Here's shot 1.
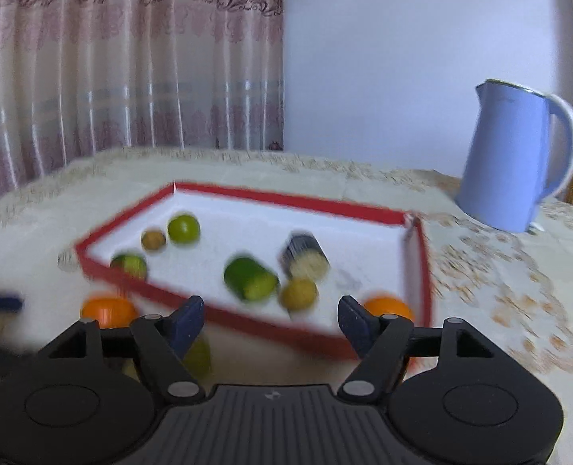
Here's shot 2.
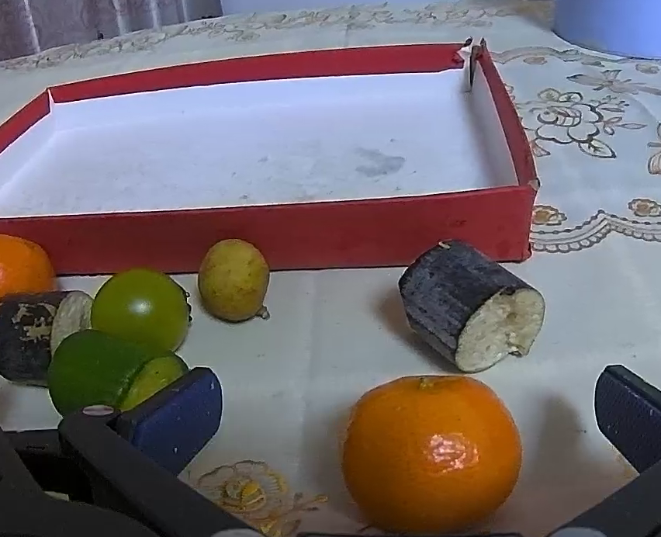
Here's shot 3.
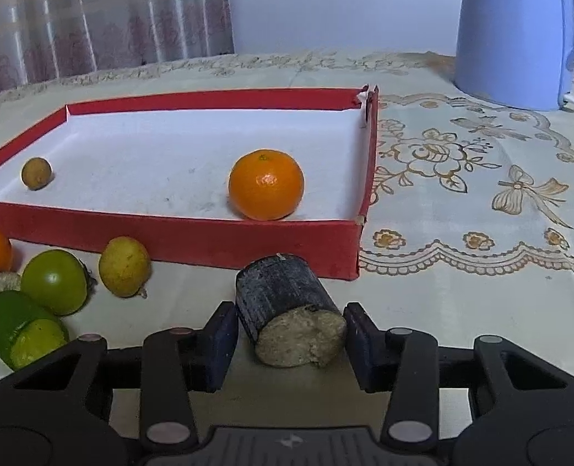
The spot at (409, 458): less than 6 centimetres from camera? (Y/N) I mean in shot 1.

Y.

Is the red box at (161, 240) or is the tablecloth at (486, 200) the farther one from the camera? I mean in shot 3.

The tablecloth.

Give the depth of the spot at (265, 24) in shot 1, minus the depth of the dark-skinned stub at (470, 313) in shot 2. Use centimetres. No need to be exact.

94 centimetres.

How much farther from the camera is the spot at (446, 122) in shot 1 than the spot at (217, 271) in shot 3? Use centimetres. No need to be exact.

69 centimetres.

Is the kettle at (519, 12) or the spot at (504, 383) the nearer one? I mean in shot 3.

The spot at (504, 383).

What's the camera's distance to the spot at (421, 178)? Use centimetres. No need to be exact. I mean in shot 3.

28 centimetres.

